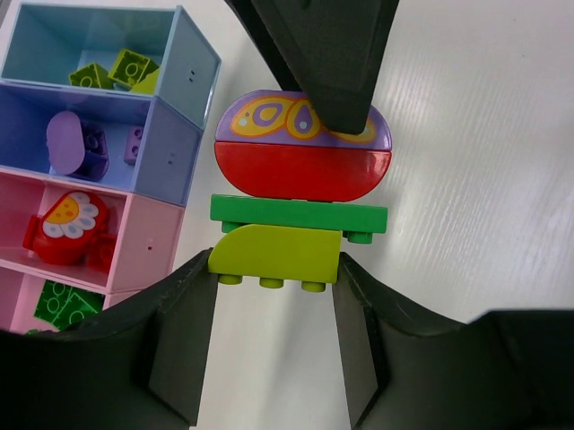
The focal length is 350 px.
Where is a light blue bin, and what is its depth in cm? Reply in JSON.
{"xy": [56, 38], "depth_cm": 34.4}
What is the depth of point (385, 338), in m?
0.070
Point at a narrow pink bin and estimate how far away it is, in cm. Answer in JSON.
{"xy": [146, 224], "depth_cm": 27.7}
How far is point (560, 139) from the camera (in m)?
0.259
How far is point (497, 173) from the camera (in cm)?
26.6
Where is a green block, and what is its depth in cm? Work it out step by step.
Location: (357, 221)
Edge pixels: (211, 212), (386, 226)
Apparent size = sqrt((386 - 211)^2 + (226 - 212)^2) = 176 px
Real size: about 6.2 cm
Distance from the camera = focal length * real size / apparent size = 350 * 6.2 / 176 = 12.3 cm
